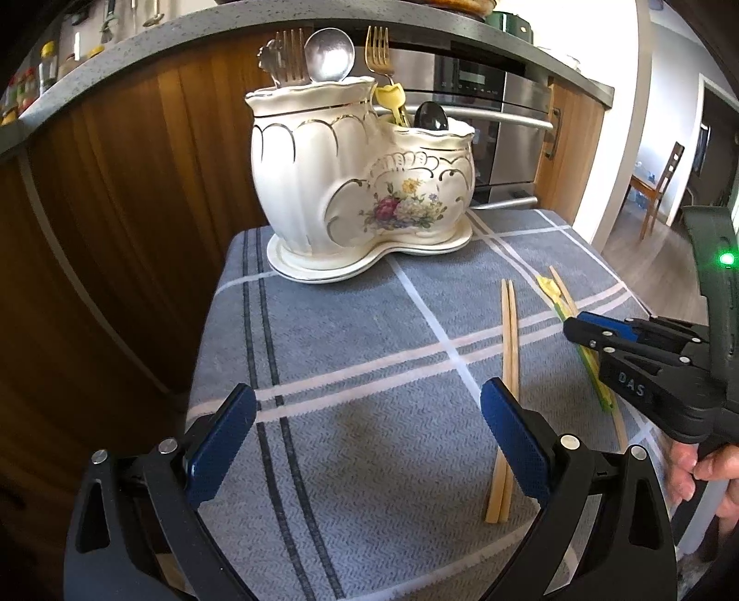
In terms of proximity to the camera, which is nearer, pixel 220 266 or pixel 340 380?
pixel 340 380

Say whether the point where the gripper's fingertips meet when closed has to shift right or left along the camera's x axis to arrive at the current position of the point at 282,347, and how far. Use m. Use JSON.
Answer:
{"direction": "left", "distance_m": 0.060}

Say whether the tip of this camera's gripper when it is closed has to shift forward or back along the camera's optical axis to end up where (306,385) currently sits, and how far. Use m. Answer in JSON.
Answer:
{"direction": "forward", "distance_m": 0.039}

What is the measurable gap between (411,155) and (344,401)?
0.167 m

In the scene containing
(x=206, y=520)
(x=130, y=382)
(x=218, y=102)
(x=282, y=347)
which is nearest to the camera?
(x=206, y=520)

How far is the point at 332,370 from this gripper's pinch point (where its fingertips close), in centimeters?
5.3

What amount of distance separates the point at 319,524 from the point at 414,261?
21.7 centimetres

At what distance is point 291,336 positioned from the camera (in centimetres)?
19.6

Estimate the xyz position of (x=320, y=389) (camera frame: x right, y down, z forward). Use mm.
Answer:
(-30, 52, 168)

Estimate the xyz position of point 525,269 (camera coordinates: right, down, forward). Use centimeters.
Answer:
(15.3, -3.5, 24.8)

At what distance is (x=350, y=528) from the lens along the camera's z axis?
0.110 meters

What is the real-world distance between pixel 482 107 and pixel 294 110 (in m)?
0.509

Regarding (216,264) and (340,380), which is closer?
(340,380)

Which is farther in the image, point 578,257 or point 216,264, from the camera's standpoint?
point 216,264

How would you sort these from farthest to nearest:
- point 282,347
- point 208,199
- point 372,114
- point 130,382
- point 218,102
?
point 130,382
point 208,199
point 218,102
point 282,347
point 372,114

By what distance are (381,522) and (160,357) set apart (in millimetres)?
584

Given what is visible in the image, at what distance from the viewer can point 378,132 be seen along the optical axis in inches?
6.32

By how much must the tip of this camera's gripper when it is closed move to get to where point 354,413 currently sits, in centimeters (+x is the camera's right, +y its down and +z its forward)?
(-0.9, 2.8, 2.6)

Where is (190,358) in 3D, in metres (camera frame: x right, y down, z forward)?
(-0.392, 0.114, 0.525)

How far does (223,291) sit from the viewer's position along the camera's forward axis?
23.0 centimetres

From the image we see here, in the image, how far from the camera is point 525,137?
53.8 cm

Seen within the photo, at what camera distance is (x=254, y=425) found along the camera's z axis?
0.488ft

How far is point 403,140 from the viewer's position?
0.171 metres

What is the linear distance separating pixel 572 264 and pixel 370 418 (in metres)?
0.269

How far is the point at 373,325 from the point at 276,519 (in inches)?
5.62

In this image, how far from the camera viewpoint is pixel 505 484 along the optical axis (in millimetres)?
121

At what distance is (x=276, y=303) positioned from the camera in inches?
8.59
